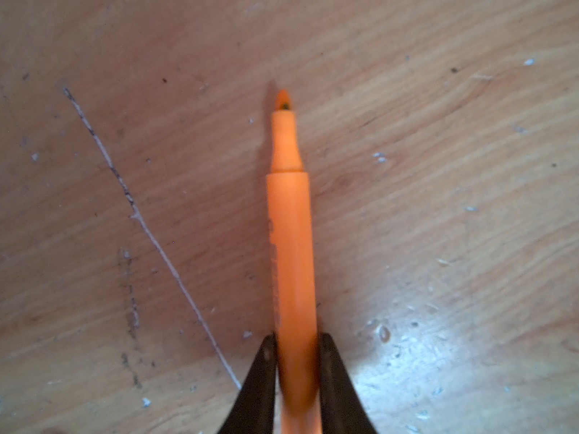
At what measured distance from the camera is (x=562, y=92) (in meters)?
0.080

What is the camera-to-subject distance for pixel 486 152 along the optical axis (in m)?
0.085

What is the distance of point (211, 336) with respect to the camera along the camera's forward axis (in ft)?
0.339

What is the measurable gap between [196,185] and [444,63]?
10.0cm

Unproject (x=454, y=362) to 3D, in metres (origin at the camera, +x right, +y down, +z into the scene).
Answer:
(0.064, 0.053, 0.095)

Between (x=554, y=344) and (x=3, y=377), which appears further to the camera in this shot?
(x=3, y=377)

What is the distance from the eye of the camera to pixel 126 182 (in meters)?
0.100

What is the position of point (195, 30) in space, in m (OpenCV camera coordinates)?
(-0.036, -0.066, 0.090)

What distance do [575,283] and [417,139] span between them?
0.076 meters

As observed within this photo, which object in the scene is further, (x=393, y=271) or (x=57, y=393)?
(x=57, y=393)

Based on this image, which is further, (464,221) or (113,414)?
(113,414)

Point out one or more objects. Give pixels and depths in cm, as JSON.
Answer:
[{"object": "tabletop", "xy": [468, 225], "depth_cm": 8.8}, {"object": "orange pen", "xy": [290, 244], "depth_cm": 8.2}]

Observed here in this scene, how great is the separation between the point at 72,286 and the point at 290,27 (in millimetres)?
133

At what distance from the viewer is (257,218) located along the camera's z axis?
0.314ft

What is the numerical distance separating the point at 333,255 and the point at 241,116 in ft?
0.200

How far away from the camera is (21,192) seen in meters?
0.105

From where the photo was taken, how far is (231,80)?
9.1 cm

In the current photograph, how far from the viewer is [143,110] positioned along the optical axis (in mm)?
96
